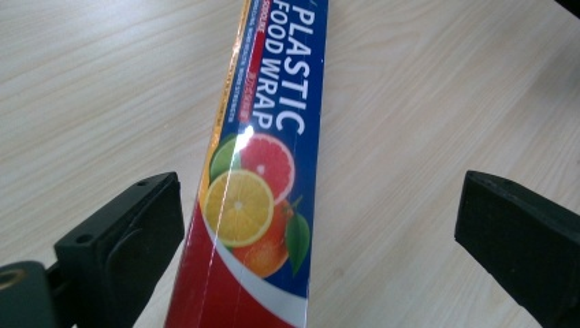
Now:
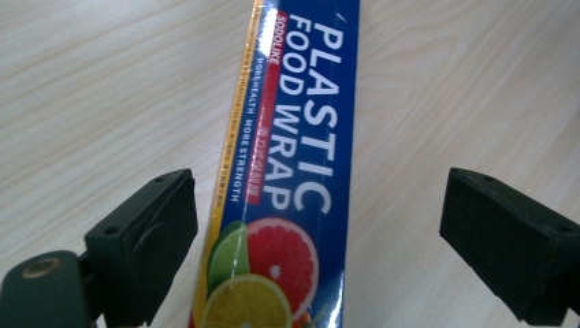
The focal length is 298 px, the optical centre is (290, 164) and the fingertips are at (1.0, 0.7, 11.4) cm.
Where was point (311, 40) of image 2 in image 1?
[289, 17]
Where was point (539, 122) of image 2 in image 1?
[495, 97]
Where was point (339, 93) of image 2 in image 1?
[311, 54]
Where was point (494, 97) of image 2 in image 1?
[454, 78]
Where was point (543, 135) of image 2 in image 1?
[499, 108]
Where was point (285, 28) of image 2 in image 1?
[269, 8]
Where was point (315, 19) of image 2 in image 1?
[292, 3]
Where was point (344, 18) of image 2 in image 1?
[315, 3]
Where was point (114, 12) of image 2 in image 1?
[126, 15]
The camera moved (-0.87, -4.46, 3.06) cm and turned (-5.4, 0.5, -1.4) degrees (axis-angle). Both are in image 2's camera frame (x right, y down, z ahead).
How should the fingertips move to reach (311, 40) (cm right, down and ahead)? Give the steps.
In image 1: (289, 17)
Lens distortion: small
Without the rotation = (289, 17) rotated by (5.4, -0.5, 1.4) degrees = (290, -20)
Parallax in y = -20 − 40 = -60 px
Pixels from centre = -20 − 164 = -184 px
Depth = (focal length × move down − pixels from centre × move ahead) / parallax = (298 × (-4.46) − (-184) × 3.06) / (-60) = (-1329.08 − (-563.04)) / (-60) = -766.04 / (-60) = 12.8 cm
Right of the camera = (x − centre x) × depth / focal length = (311 − 290) × 12.8 / 298 = 0.9 cm
Down from the camera = (y − centre y) × depth / focal length = (40 − 164) × 12.8 / 298 = -5.3 cm
Offset = (right, down, depth) − fingertips = (0.9, -5.3, 12.8) − (1.0, 0.7, 11.4) = (-0.1, -6.0, 1.4) cm
Would closing now pinch that exact spot? no
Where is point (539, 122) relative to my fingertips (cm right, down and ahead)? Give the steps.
In image 1: (495, 97)
Lens distortion: small
Without the rotation = (495, 97) rotated by (5.4, -0.5, 1.4) degrees = (498, 72)
Parallax in y = 72 − 122 = -50 px
Pixels from centre = 72 − 164 = -92 px
Depth = (focal length × move down − pixels from centre × move ahead) / parallax = (298 × (-4.46) − (-92) × 3.06) / (-50) = (-1329.08 − (-281.52)) / (-50) = -1047.56 / (-50) = 21.0 cm
Right of the camera ≈ 17.8 cm
Down from the camera ≈ -3.0 cm
Offset = (right, down, depth) − fingertips = (17.8, -3.0, 21.0) − (1.0, 0.7, 11.4) = (16.8, -3.7, 9.6) cm
Would closing now pinch that exact spot? no
